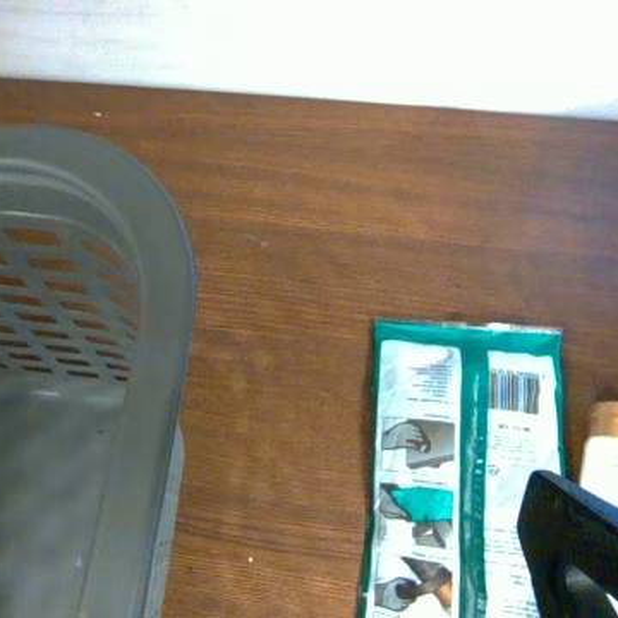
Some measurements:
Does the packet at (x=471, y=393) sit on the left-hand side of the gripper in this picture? no
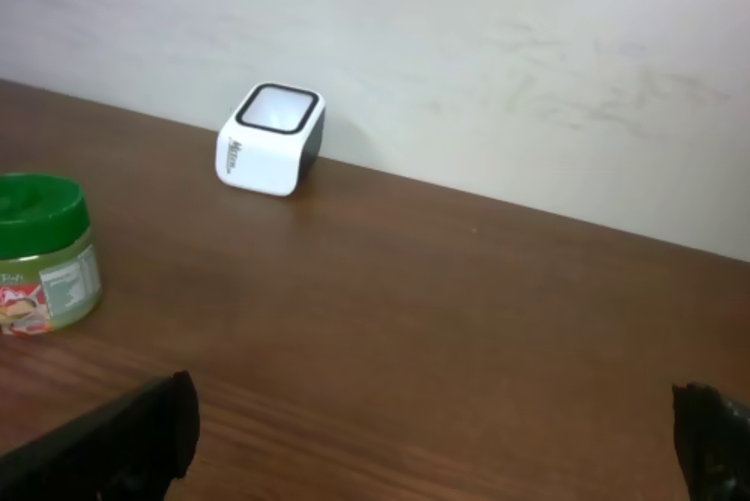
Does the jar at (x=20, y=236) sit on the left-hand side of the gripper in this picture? yes
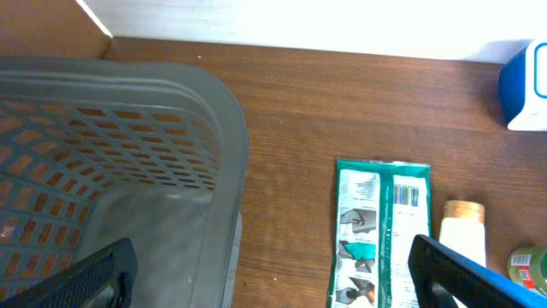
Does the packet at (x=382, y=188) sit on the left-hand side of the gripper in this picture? no
